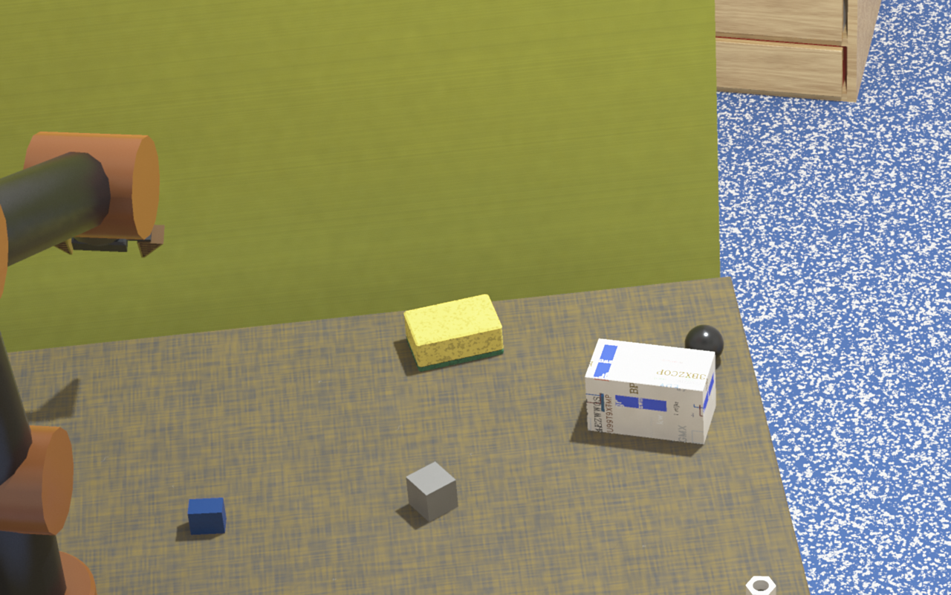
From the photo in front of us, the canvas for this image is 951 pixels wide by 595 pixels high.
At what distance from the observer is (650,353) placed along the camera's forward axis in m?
3.22

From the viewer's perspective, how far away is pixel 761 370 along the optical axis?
4.45 metres

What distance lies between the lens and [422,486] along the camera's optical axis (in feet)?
10.30

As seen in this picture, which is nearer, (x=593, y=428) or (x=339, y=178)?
(x=593, y=428)

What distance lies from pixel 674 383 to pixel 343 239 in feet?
1.80

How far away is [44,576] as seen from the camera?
300.2 centimetres

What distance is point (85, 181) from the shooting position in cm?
297.8

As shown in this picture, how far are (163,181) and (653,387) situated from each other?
2.171 ft

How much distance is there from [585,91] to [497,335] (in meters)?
0.32

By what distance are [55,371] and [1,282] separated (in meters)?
0.64

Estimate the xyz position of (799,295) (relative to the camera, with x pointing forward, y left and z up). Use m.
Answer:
(4.582, -0.486, 0.003)

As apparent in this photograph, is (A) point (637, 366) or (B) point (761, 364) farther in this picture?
(B) point (761, 364)

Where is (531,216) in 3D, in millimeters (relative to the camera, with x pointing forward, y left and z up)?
(3564, -66, 95)

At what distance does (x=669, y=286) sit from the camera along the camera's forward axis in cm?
343.1

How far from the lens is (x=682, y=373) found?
3.19 m

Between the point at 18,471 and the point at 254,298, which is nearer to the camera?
the point at 18,471

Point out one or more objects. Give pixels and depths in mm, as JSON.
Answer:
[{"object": "block", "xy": [432, 491], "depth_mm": 3130}, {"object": "sponge", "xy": [453, 332], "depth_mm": 3329}]

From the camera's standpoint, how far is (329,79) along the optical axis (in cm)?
342.3
